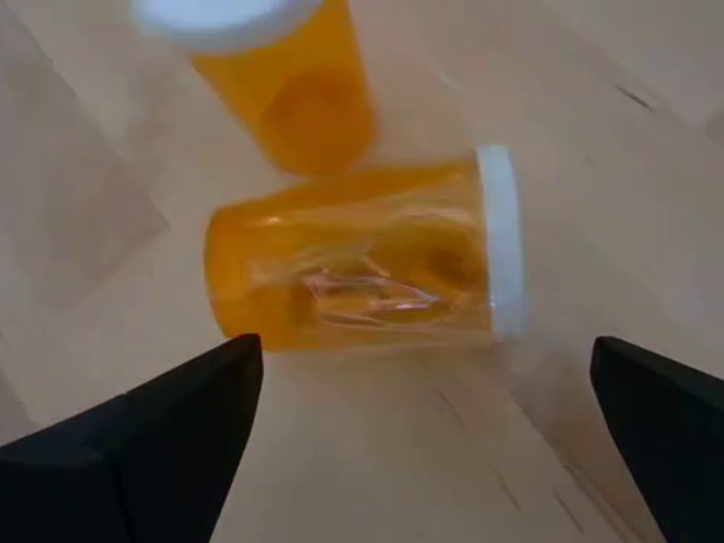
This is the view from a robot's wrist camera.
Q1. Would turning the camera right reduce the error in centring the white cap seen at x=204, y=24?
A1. no

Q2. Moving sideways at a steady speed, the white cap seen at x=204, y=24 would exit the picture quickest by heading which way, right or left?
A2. left

